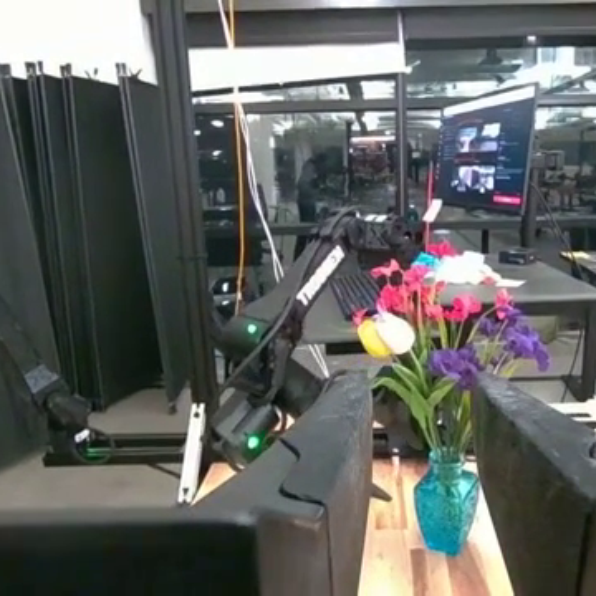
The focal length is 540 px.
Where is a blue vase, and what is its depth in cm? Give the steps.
Location: (446, 489)
Edges: (415, 501), (476, 506)
Apparent size = sqrt((476 - 415)^2 + (506 - 501)^2) = 61 px
Physical size: about 7.6 cm
Distance from the camera = focal length * physical size / apparent size = 540 * 7.6 / 61 = 67.3 cm
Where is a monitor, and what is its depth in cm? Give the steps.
Location: (487, 124)
Edges: (480, 208), (489, 95)
Apparent size = sqrt((489 - 480)^2 + (208 - 95)^2) = 113 px
Physical size: about 29.9 cm
Distance from the camera = focal length * physical size / apparent size = 540 * 29.9 / 113 = 142.9 cm
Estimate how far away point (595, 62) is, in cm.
340.9
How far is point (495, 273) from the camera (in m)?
1.49
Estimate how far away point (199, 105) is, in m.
3.33
